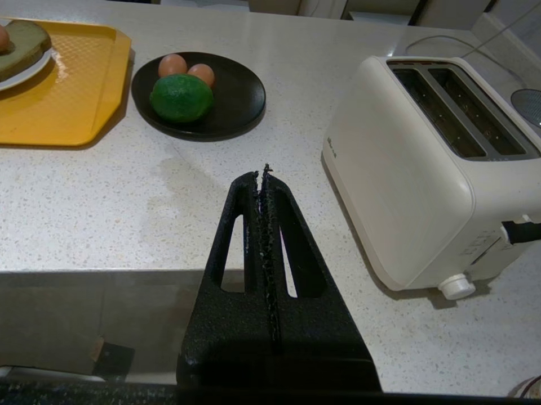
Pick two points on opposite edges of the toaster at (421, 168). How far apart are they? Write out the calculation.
Real span ~ 24.2 cm
Edges: (346, 89), (511, 262)
Span in the image = sqrt((511 - 346)**2 + (262 - 89)**2) = 239 px
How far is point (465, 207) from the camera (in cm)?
28.0
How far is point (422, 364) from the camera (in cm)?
35.5
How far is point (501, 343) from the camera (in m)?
0.38
